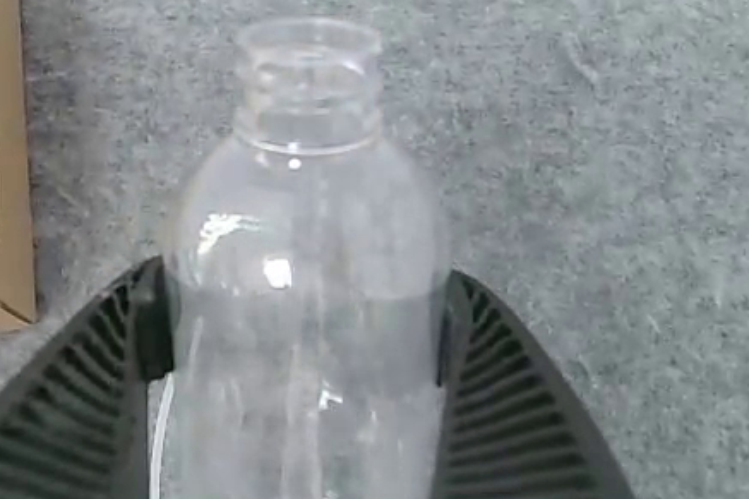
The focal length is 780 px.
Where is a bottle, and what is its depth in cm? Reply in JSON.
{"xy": [307, 259], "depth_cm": 12.8}
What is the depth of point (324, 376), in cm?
13.3
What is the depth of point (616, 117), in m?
0.295
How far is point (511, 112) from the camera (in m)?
0.298
